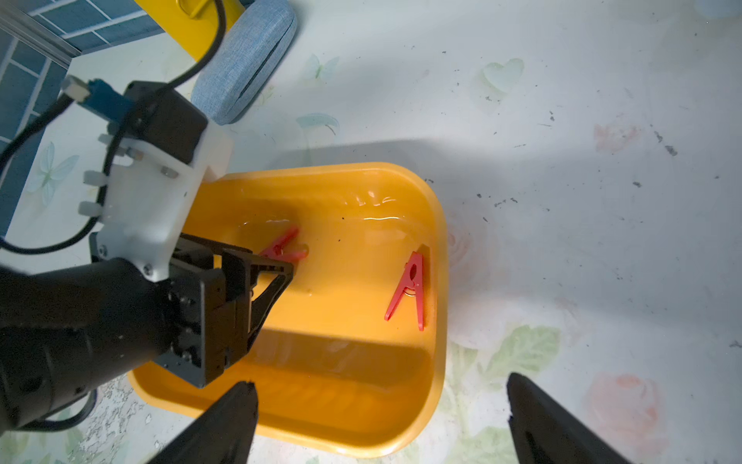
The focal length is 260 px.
I'm aiming for the red clothespin at 410,281: left or right from here?
[A] right [B] left
[A] right
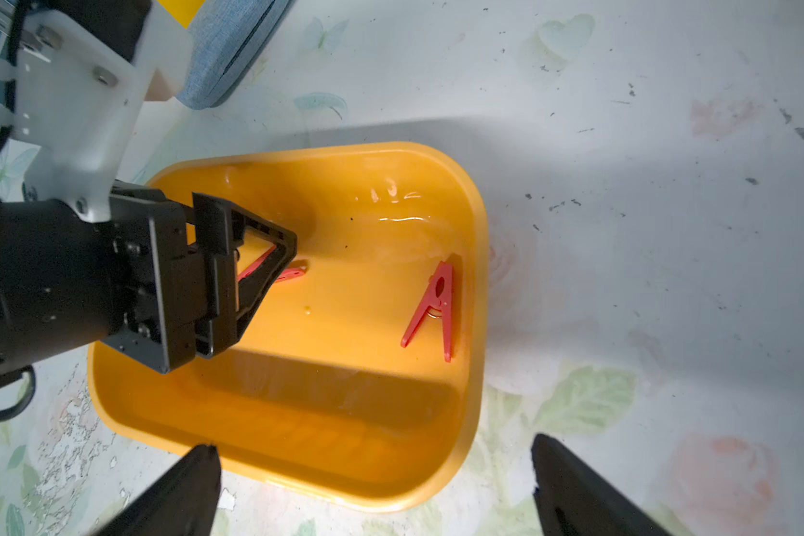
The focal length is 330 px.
I'm aiming for the red clothespin at 437,297: left or right from here?
[A] left [B] right
[B] right
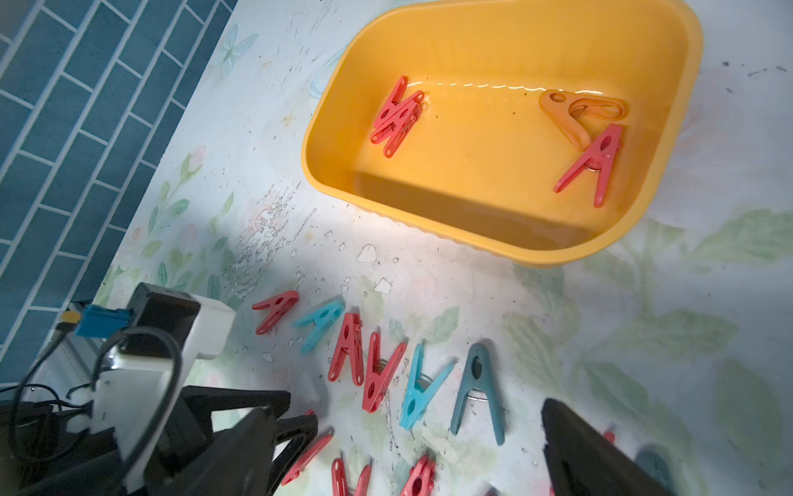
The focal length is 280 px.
I'm aiming for the yellow box at 475,169: left or right from here?
[A] right [B] left
[A] right
